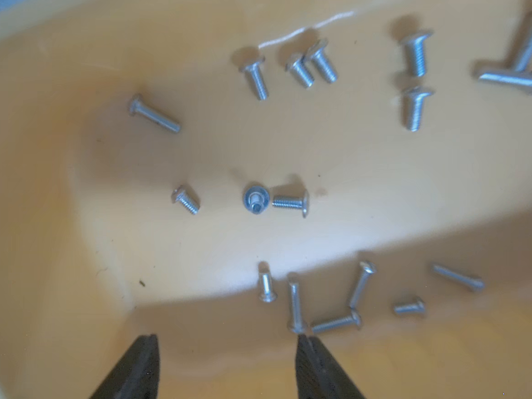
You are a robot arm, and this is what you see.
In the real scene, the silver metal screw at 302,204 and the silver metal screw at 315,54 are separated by 5.8 cm, point to point.
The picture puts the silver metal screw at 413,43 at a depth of 11.9 cm.
